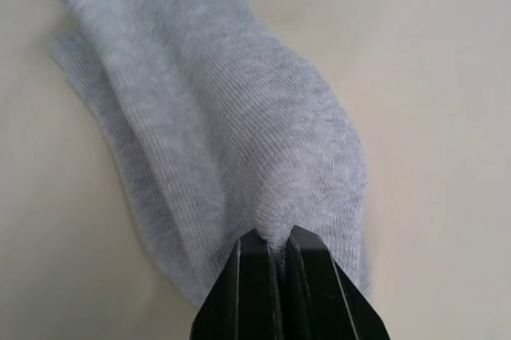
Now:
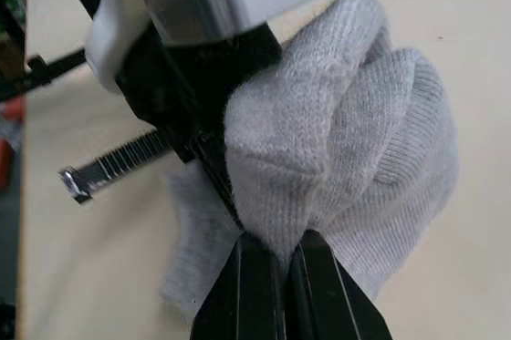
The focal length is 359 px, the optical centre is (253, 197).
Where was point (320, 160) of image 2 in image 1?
moved
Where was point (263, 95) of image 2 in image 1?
moved
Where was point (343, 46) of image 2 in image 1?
moved
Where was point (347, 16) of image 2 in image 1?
moved
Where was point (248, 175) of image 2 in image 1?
moved
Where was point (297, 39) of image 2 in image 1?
moved
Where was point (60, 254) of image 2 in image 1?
out of view
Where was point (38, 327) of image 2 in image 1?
out of view
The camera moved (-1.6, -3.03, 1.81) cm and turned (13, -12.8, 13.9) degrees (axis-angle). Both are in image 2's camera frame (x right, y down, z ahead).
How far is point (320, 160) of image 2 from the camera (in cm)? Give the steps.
Same point in image 1: it moved, so can't triangulate
Depth ≈ 6.9 cm
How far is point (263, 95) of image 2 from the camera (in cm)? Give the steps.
Same point in image 1: it moved, so can't triangulate
Depth ≈ 7.4 cm
